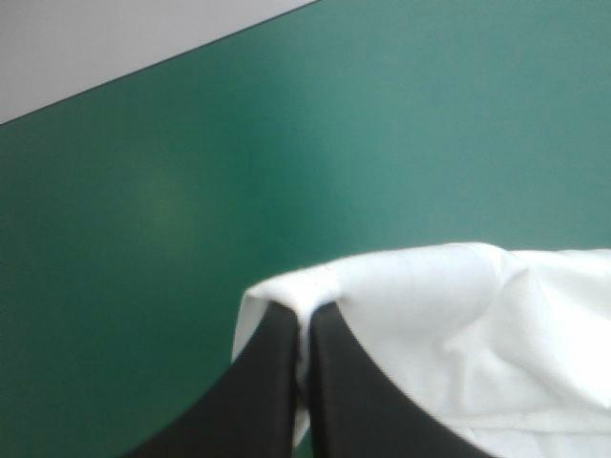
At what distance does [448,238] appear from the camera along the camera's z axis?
0.333 m

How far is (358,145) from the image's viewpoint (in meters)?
0.370

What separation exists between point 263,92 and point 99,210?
0.566 feet

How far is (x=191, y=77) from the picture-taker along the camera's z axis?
42.6 centimetres

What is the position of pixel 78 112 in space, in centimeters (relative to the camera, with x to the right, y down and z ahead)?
(-20.7, -8.7, 44.2)

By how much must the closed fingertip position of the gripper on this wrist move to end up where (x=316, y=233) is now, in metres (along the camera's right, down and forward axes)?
(0.010, -0.011, 0.235)

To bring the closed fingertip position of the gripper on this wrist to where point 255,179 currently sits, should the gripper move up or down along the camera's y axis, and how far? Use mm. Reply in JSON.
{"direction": "up", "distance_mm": 52}

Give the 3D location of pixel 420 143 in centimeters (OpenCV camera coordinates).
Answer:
(9.0, -4.7, 35.9)

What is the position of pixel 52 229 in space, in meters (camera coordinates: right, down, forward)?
(-0.214, 0.020, 0.409)

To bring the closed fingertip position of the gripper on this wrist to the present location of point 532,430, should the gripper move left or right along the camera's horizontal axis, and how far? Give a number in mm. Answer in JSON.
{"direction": "right", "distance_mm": 131}

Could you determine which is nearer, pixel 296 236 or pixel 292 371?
pixel 292 371

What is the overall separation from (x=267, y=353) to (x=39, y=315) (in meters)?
0.367

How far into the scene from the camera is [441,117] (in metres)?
0.362

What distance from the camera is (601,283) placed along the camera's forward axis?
11.22 inches

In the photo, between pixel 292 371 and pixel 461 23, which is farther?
pixel 461 23

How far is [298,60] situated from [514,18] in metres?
0.174

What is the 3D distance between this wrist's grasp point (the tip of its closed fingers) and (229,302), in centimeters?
24.4

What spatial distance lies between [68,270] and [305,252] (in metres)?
0.200

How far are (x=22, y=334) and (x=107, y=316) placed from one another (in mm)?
75

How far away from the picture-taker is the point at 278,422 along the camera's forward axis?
6.7 cm

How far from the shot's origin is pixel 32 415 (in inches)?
14.18

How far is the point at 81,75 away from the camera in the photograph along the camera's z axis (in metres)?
0.452

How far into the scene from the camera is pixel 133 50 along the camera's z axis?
44.7 centimetres

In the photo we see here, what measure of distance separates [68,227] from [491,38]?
0.380 metres

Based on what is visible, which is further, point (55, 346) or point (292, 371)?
point (55, 346)
